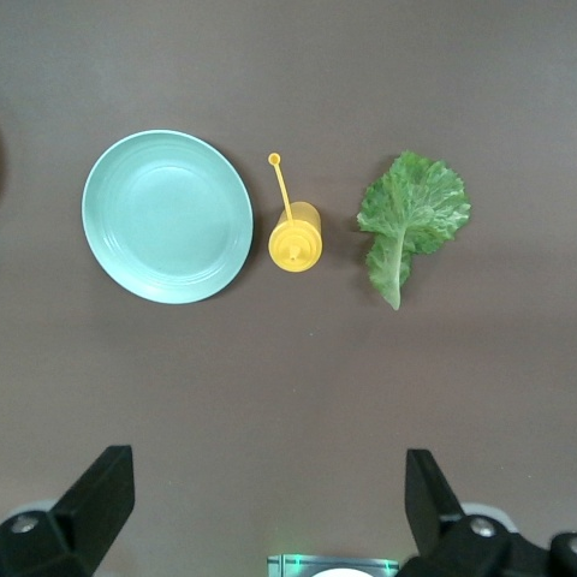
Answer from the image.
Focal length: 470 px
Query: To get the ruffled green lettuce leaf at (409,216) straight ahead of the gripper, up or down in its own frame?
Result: Up.
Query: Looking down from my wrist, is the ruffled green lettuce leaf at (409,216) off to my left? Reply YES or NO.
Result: NO.
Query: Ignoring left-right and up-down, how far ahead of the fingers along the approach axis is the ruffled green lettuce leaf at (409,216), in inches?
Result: 14.6 in.
